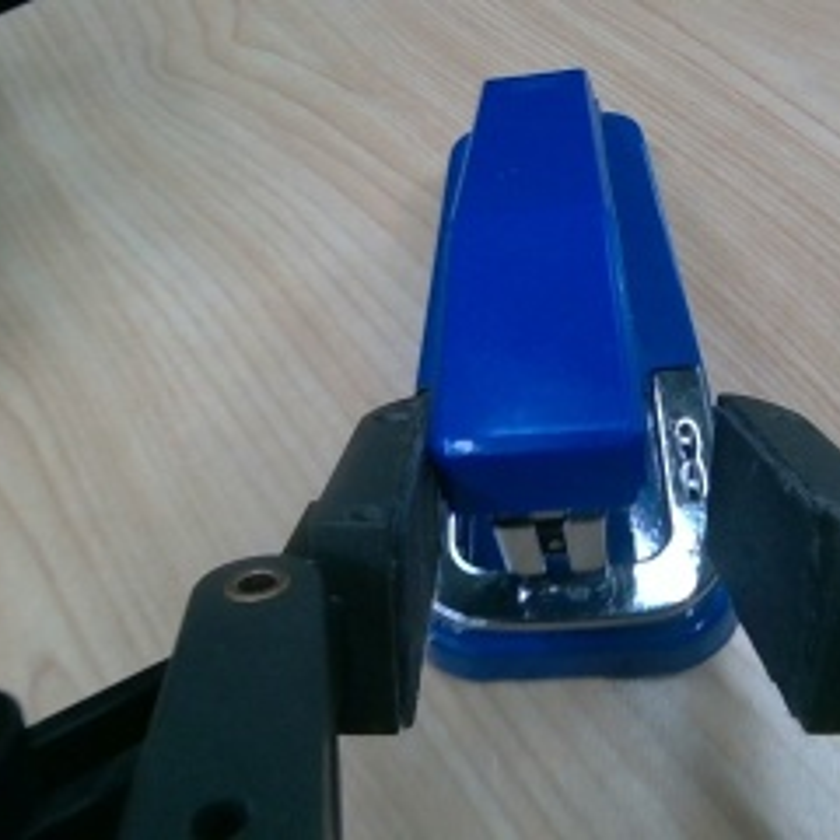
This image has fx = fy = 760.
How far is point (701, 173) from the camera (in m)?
0.189
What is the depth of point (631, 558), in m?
0.121
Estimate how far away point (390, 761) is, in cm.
12.3
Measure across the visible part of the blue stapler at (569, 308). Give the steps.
Actual span: about 10.7 cm
Endpoints: (560, 75), (584, 673)
Span in pixels = sqrt((584 - 560)^2 + (673 - 75)^2) = 598 px
